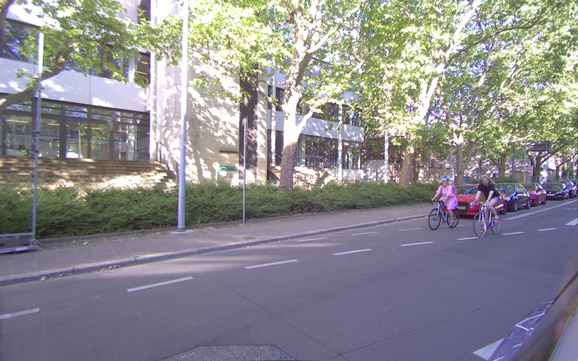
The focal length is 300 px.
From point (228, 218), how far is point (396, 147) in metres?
41.7

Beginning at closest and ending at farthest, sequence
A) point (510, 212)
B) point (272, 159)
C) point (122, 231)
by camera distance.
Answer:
point (122, 231)
point (510, 212)
point (272, 159)

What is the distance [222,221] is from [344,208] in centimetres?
579

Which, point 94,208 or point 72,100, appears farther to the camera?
point 72,100

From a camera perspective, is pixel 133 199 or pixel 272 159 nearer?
pixel 133 199

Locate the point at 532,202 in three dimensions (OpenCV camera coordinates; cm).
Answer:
(1396, 139, 1685)

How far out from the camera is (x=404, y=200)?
52.0 ft

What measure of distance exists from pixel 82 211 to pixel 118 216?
74 centimetres

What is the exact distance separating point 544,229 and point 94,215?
12.6 metres

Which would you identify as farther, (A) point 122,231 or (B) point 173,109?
(B) point 173,109

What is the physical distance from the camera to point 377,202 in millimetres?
14319

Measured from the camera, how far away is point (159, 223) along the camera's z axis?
26.2ft

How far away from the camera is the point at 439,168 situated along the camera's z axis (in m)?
53.5

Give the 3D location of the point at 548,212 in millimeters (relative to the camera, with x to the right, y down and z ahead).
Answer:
(12600, 1619, 14266)

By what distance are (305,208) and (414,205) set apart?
7693 mm

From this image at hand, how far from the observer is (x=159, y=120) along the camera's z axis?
675 inches

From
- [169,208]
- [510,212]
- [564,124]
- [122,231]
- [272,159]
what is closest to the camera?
[122,231]

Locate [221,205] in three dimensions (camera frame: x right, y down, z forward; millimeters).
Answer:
(-2000, 840, 9345)

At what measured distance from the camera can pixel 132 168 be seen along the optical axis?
1480 cm

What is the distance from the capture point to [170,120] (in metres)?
16.5

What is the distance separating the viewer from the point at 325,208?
12.0 meters

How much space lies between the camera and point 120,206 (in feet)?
25.7

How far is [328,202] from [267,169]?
9.18 meters
